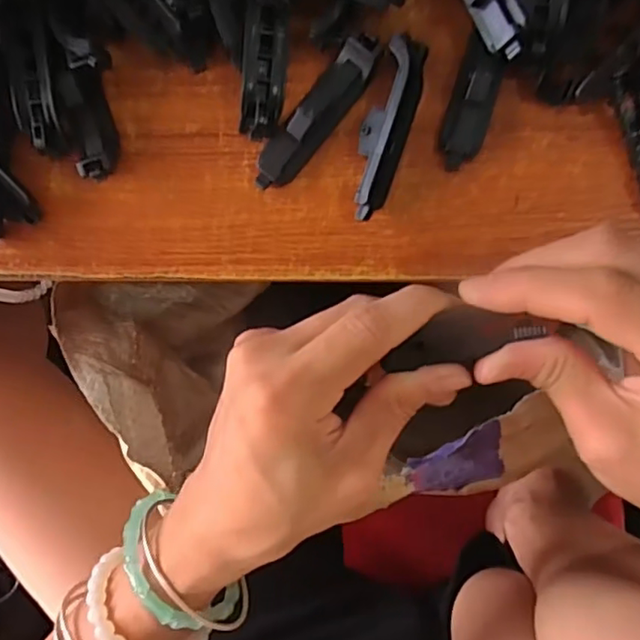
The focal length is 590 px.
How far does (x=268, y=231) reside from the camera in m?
0.265

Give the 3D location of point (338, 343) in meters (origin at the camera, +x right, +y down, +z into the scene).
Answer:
(0.006, 0.008, 0.187)

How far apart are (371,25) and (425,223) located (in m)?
0.088

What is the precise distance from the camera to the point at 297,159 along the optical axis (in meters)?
0.257

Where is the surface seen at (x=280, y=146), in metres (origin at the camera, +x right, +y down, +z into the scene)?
(-0.017, -0.074, 0.252)

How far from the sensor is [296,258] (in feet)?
0.867

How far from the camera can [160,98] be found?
0.266m

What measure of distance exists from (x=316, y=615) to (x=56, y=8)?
0.390 metres

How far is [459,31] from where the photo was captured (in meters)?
0.253

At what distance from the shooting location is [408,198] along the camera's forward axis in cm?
25.9

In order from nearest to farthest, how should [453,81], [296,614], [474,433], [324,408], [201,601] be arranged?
[324,408], [201,601], [453,81], [474,433], [296,614]

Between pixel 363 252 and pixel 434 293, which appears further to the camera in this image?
pixel 363 252

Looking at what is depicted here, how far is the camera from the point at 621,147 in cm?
24.9

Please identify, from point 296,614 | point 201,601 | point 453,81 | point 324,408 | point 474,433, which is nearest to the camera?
point 324,408

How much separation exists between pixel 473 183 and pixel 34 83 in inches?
7.65

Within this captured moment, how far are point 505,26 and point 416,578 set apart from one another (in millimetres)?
414

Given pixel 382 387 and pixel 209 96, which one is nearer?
pixel 382 387

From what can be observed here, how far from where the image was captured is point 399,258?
10.27 inches

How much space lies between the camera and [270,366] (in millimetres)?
187

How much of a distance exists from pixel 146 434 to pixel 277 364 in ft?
0.506

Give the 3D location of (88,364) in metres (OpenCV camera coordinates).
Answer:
(-0.121, 0.023, 0.309)

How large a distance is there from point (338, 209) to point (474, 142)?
6.5 centimetres

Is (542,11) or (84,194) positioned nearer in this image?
(542,11)
